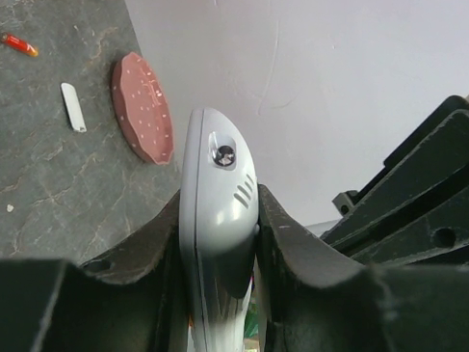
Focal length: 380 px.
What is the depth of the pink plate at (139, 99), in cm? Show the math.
Actual size ≈ 18.0 cm
Edges: (127, 56), (156, 163)
Size in pixels = √((156 − 127)² + (163 − 56)²) = 111 px
Depth = focal length × actual size ÷ size in pixels = 380 × 18.0 ÷ 111 = 61.6 cm
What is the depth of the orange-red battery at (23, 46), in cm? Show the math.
Actual size ≈ 4.0 cm
Edges: (0, 35), (37, 53)
Size in pixels = √((37 − 0)² + (53 − 35)²) = 41 px
Depth = focal length × actual size ÷ size in pixels = 380 × 4.0 ÷ 41 = 37.1 cm
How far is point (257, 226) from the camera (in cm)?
11.2
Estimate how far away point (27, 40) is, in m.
0.402
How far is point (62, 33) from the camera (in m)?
0.475
